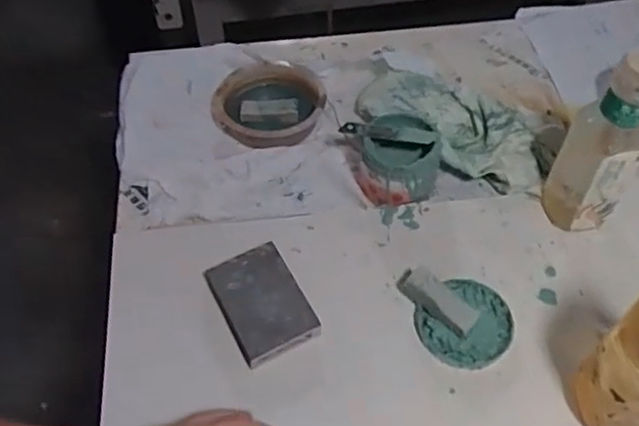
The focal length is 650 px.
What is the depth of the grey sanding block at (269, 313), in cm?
59.7
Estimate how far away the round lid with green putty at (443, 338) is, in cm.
58.6
